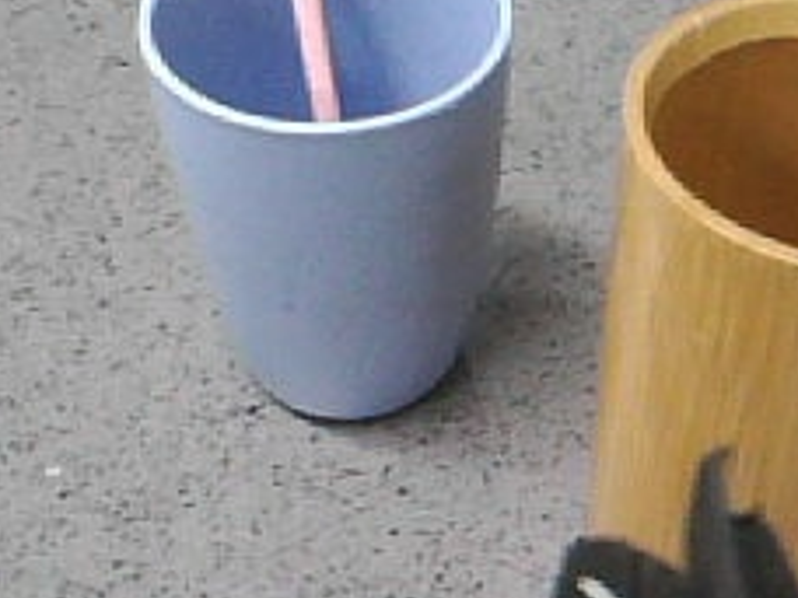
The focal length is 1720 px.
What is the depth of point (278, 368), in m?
0.41
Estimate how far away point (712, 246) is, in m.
0.29
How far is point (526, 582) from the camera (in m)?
0.39
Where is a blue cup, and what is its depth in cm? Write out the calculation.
Pixel: (341, 232)
Endpoints: (176, 164), (498, 164)
Span in pixels = 498 - 176 = 322 px
True span: about 6.8 cm
Distance from the camera = focal length * true span / span in pixels = 1720 * 6.8 / 322 = 36.3 cm
